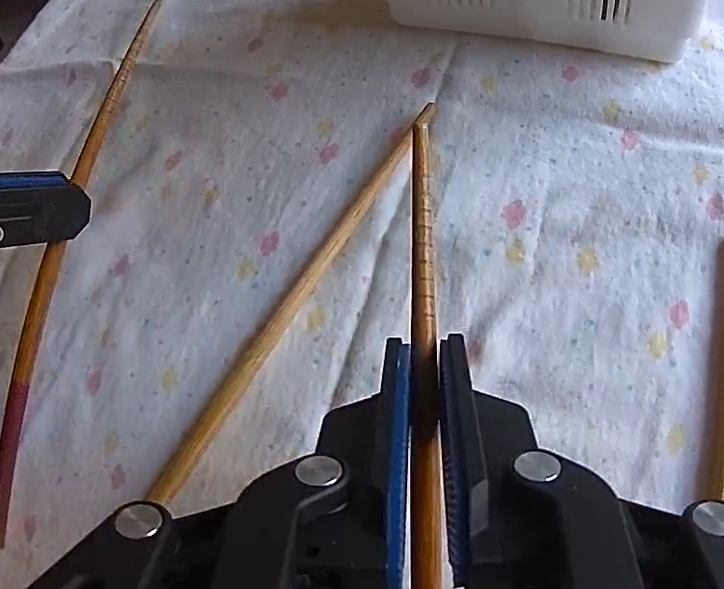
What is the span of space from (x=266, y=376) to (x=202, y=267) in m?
0.051

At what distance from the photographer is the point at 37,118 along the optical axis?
278 mm

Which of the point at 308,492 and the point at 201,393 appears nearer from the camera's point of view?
the point at 308,492

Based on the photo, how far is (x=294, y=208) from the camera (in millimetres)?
210

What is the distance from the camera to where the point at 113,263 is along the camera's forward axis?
22.4cm

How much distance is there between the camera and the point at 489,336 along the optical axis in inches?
6.95

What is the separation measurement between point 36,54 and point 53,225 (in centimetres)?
22.4

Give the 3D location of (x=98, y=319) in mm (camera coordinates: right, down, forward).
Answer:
(-107, 12, 216)

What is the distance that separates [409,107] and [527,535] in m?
0.179

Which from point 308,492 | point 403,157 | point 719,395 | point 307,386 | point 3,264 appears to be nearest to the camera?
point 308,492

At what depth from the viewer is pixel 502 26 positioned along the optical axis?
8.27 inches

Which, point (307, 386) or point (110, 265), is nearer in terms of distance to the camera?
point (307, 386)

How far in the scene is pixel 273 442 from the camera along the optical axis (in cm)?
18.2

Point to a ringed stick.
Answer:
(424,258)

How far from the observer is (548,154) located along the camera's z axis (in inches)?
7.67

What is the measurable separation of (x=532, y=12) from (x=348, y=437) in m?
0.180

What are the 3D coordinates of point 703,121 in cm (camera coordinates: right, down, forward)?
(12.7, -6.2, 18.0)

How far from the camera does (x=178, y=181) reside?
9.03 inches
